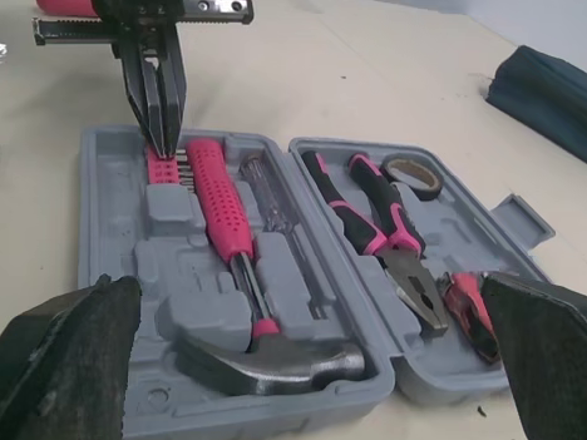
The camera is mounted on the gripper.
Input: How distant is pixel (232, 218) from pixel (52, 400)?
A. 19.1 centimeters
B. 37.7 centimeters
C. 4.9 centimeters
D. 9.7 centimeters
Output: A.
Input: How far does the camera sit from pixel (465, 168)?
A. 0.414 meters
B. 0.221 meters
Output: A.
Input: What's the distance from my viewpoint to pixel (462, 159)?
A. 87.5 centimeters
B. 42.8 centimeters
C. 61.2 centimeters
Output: B.
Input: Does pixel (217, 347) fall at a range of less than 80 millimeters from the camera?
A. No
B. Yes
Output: A.
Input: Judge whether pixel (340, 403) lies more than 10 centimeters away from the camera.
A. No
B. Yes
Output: B.
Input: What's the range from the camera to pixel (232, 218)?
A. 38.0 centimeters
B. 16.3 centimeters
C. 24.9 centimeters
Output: C.
